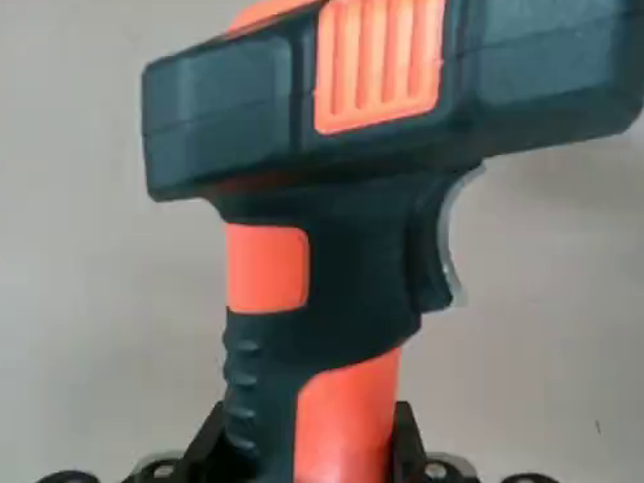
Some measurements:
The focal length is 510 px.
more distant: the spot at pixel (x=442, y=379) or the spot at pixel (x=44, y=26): The spot at pixel (x=44, y=26).
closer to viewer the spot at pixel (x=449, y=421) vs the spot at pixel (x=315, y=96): The spot at pixel (x=315, y=96).
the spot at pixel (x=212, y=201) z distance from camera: 4.2 inches.
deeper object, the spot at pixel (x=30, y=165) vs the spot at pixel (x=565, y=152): The spot at pixel (x=30, y=165).
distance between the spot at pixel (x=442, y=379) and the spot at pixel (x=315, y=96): 14.8 inches.
